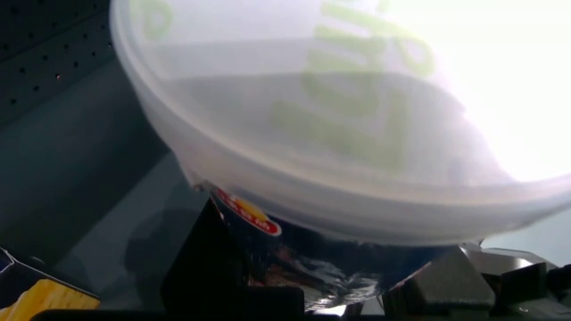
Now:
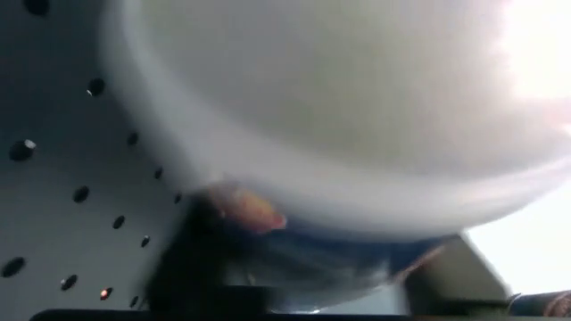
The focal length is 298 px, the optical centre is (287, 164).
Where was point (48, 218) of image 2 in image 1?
out of view
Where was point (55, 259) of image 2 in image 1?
out of view
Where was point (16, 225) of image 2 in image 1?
out of view
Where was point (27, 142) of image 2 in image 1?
out of view
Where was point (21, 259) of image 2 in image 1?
out of view
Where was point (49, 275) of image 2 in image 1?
out of view
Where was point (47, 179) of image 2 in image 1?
out of view
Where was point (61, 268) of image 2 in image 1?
out of view
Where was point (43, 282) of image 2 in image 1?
out of view
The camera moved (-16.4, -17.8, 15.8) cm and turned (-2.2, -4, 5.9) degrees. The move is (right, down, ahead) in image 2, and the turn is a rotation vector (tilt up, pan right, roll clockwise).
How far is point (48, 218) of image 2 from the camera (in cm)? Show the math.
In image 1: out of view, so can't triangulate
Estimated depth ≈ 8.7 cm
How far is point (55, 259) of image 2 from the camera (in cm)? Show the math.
In image 1: out of view, so can't triangulate
Estimated depth ≈ 9.4 cm
